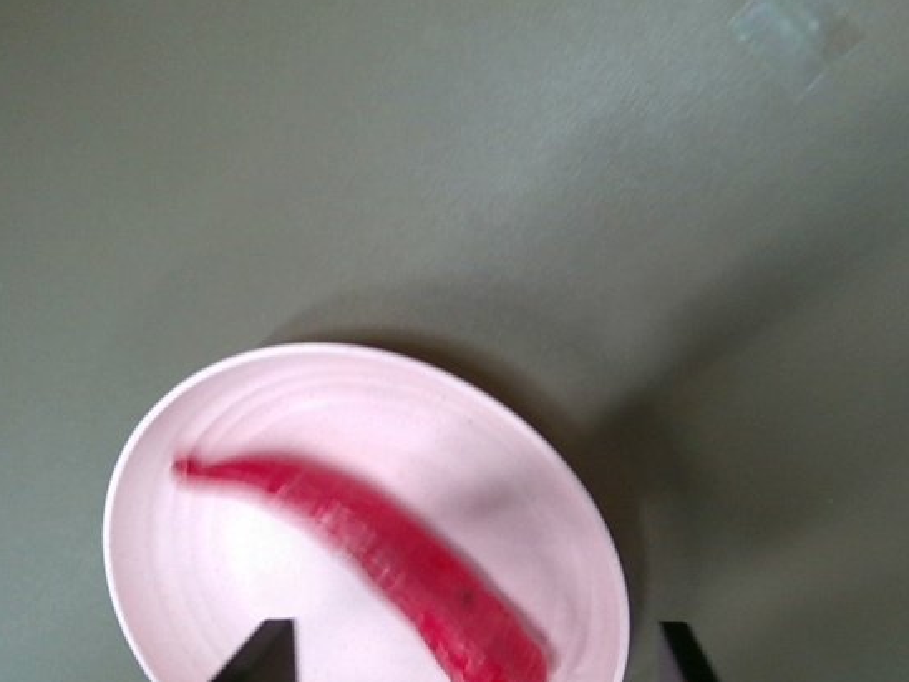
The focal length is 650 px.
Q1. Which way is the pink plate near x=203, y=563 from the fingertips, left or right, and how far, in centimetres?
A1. 11.7 centimetres left

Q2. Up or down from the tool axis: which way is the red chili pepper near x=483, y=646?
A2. down

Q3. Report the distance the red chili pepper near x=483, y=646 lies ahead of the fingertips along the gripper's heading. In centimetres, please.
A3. 5.7 centimetres

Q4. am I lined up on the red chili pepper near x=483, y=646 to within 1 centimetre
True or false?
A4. false

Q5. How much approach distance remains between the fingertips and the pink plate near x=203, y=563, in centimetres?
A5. 9.2 centimetres

